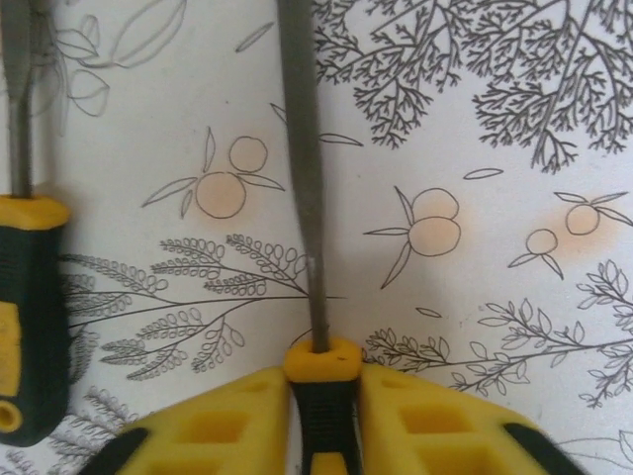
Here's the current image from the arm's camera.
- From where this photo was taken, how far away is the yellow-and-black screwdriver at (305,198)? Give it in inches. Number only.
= 3
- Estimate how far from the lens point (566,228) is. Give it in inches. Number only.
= 3
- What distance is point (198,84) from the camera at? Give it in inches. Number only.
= 3
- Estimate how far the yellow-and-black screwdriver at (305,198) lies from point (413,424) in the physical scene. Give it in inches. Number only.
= 2
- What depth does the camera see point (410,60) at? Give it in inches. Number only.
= 3
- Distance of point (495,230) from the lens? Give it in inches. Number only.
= 3
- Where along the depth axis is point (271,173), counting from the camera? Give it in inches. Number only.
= 3
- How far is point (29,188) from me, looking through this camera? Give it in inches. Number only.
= 3
